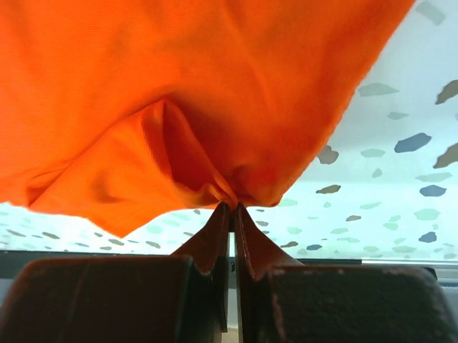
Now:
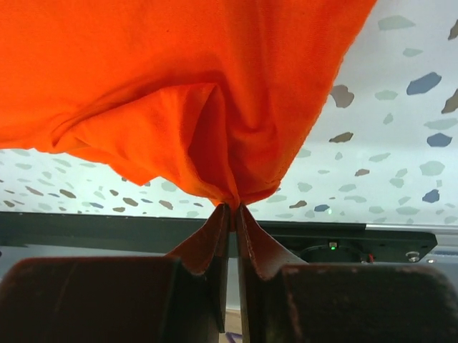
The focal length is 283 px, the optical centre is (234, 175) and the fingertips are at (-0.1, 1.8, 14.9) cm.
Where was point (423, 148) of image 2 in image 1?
[416, 198]
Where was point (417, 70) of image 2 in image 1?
[404, 131]
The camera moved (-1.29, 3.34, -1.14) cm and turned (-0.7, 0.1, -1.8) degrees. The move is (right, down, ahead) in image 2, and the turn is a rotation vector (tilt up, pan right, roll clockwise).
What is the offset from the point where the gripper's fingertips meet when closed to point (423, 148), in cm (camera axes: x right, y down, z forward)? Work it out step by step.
Same point in image 1: (416, 198)
Lens distortion: small
With the camera's turn undone = (416, 198) rotated by (0.7, -0.1, 1.8) degrees = (414, 200)
Shift in y = 200 - 148 = 52 px
Pixels from centre = 200 - 175 = 25 px
Depth = (focal length * move down - pixels from centre * move ahead) / shift = (283 * 3.34 - 25 * (-1.14)) / 52 = (945.22 - (-28.5)) / 52 = 973.72 / 52 = 18.7 cm
Right of the camera ~ 12.7 cm
Down from the camera ~ -1.8 cm
From the fingertips = (right, down, depth) - fingertips = (12.7, -1.8, 18.7) - (-0.1, 1.8, 14.9) = (12.8, -3.6, 3.8) cm
Between the fingers? no
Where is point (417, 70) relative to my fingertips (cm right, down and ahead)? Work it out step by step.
Same point in image 1: (404, 131)
Lens distortion: small
With the camera's turn undone = (404, 131) rotated by (0.7, -0.1, 1.8) degrees = (405, 133)
Shift in y = 133 - 70 = 63 px
Pixels from centre = 133 - 175 = -42 px
Depth = (focal length * move down - pixels from centre * move ahead) / shift = (283 * 3.34 - (-42) * (-1.14)) / 63 = (945.22 - 47.88) / 63 = 897.34 / 63 = 14.2 cm
Right of the camera ~ 9.3 cm
Down from the camera ~ -5.4 cm
From the fingertips = (right, down, depth) - fingertips = (9.3, -5.4, 14.2) - (-0.1, 1.8, 14.9) = (9.4, -7.2, -0.7) cm
Between the fingers? no
